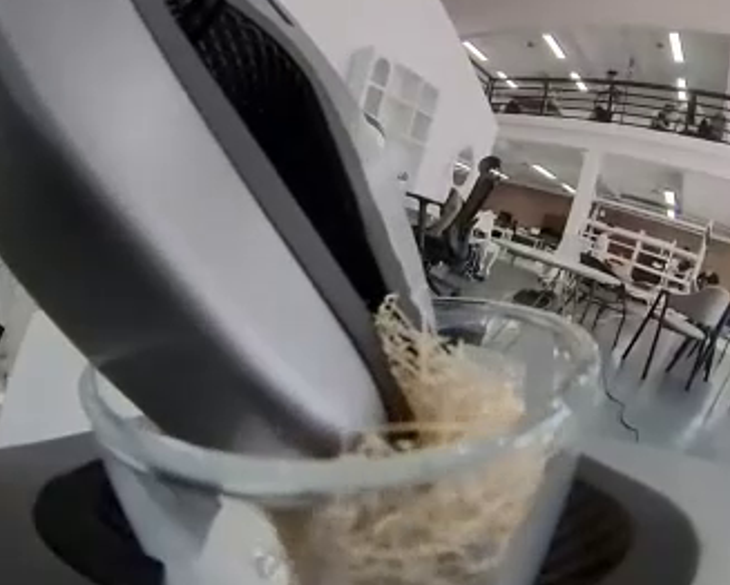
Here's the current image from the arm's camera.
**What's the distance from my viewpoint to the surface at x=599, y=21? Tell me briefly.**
Depth: 4.20 m.

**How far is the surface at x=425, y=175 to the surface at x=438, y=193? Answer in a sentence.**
It comes to 0.34 m.

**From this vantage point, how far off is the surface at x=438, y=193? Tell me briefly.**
3.83 m, roughly.

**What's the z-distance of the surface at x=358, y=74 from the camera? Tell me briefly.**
2.56 m, roughly.

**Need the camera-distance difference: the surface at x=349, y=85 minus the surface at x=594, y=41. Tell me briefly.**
Roughly -2.41 m.

